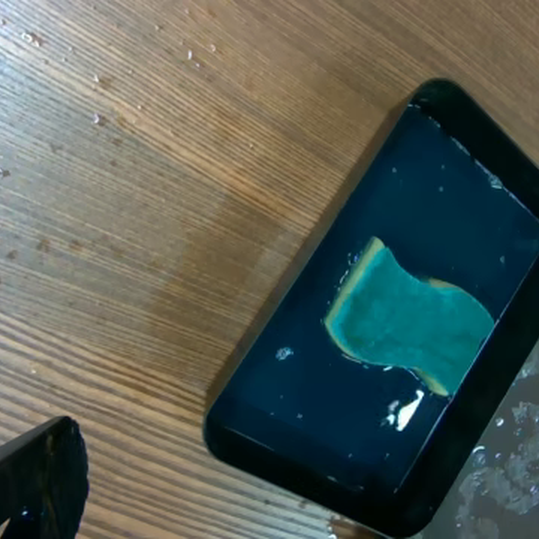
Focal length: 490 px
Question: How much more forward travel do the fingers need to be level with the tub at <298, 419>?
Answer: approx. 0.184 metres

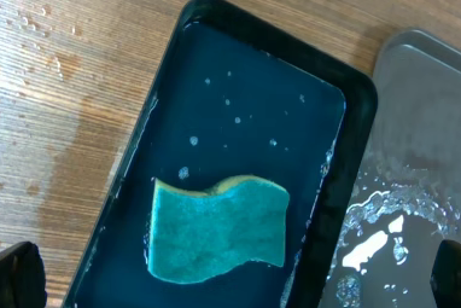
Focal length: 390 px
Question: How much more forward travel do the fingers need to be level with the wavy teal sponge at <213, 226>?
Answer: approx. 0.159 metres

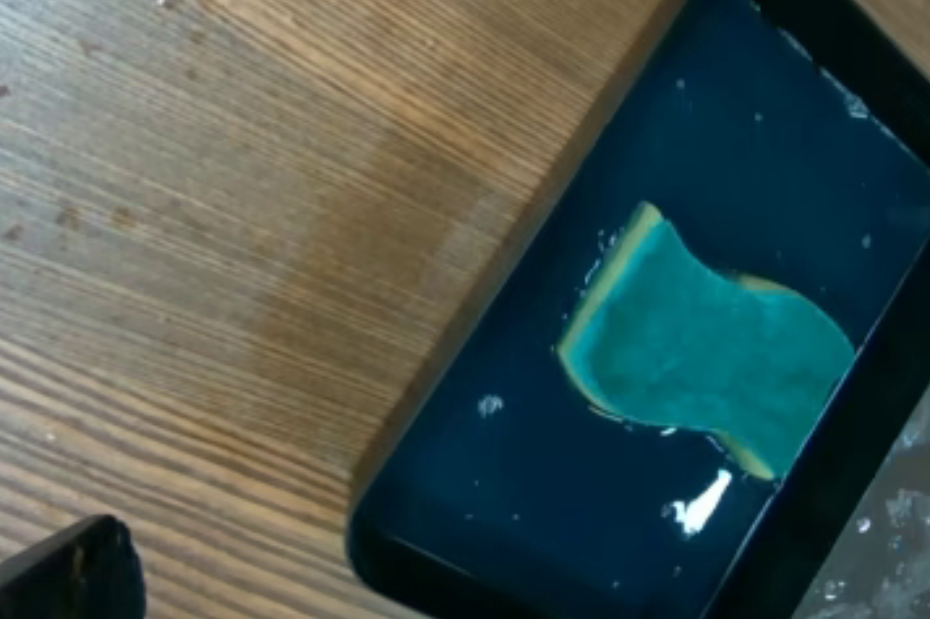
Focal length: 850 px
Question: How much more forward travel do the fingers need to be level with the sponge at <706, 346>?
Answer: approx. 0.205 metres

